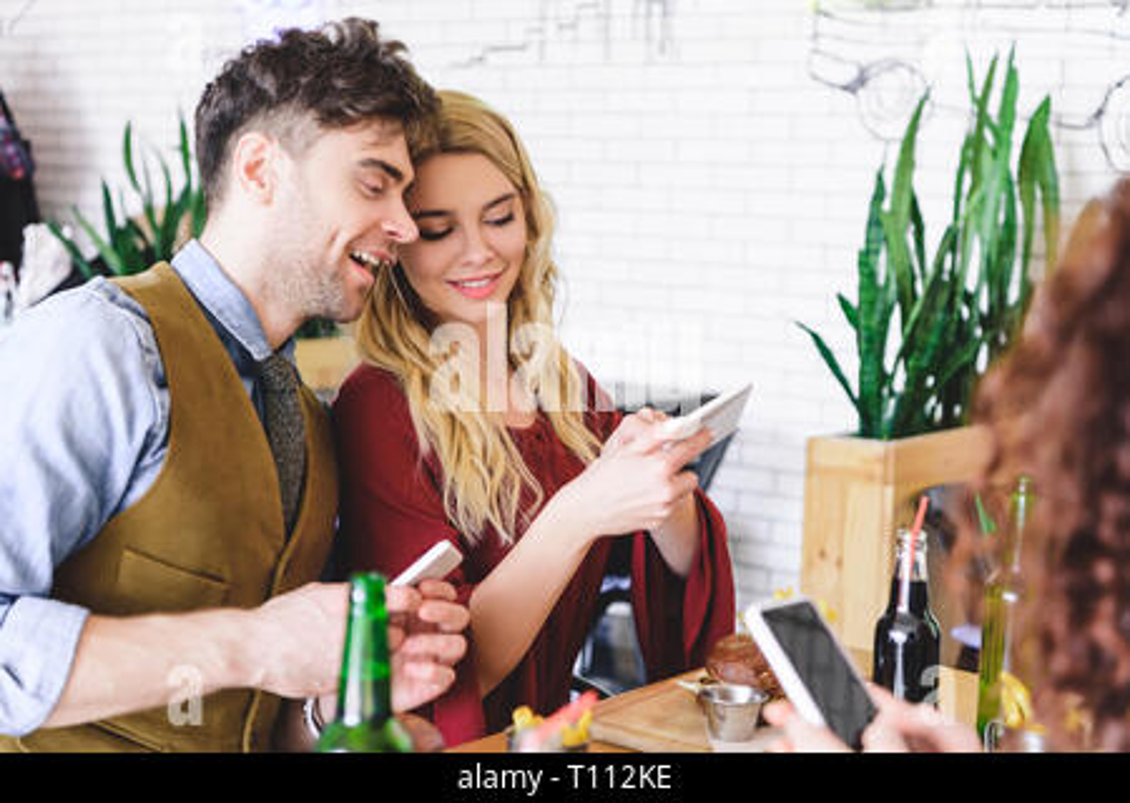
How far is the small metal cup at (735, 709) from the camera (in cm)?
139.5
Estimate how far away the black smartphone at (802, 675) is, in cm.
121.3
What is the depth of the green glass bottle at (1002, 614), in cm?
141.6
